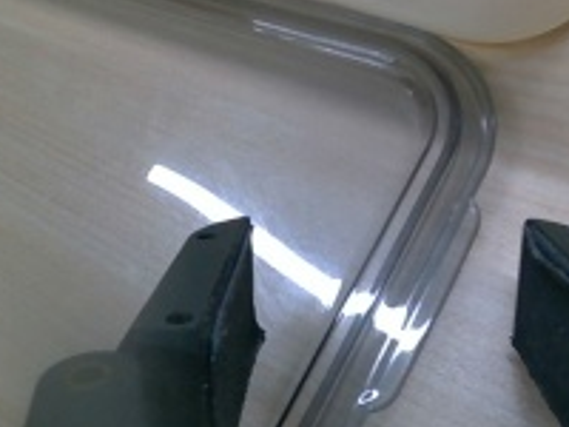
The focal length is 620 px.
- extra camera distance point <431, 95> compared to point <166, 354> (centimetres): 6.8
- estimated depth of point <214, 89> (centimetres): 15.5
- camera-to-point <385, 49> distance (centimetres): 14.6
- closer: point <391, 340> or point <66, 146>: point <391, 340>
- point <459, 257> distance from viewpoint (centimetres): 11.9
